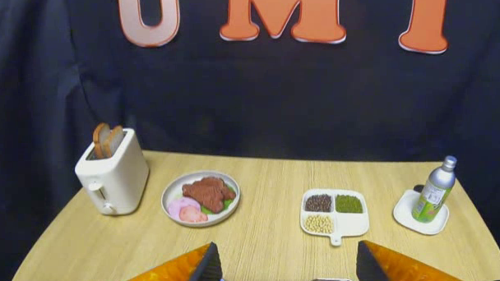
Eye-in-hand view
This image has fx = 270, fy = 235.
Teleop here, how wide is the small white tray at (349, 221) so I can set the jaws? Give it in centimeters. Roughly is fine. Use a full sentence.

The span of the small white tray at (349, 221) from edge to edge is 15 cm.

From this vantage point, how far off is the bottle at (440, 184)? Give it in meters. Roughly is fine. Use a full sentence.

Relative to the camera, the bottle at (440, 184) sits at a depth of 0.47 m.

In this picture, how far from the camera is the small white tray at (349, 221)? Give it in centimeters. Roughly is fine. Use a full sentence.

In camera coordinates, the small white tray at (349, 221) has a depth of 56 cm.

